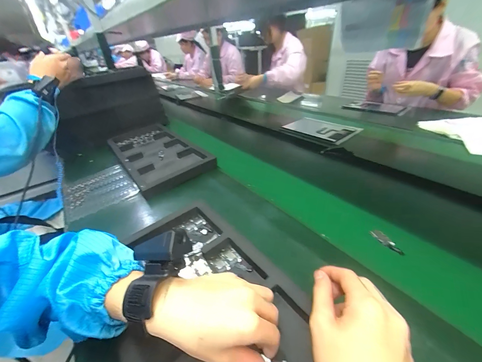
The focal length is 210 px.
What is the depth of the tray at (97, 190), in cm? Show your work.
Opposite edges: (64, 212), (137, 185)
True size ≈ 22.4 cm
Size in the image = √((137 - 64)² + (212 - 185)²) = 78 px
Depth = focal length × true size / size in the image = 210 × 22.4 / 78 = 60.3 cm
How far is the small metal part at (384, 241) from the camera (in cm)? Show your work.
Opposite edges: (372, 230), (403, 255)
True size ≈ 7.1 cm
Size in the image = √((403 - 372)² + (255 - 230)²) = 40 px
Depth = focal length × true size / size in the image = 210 × 7.1 / 40 = 37.3 cm
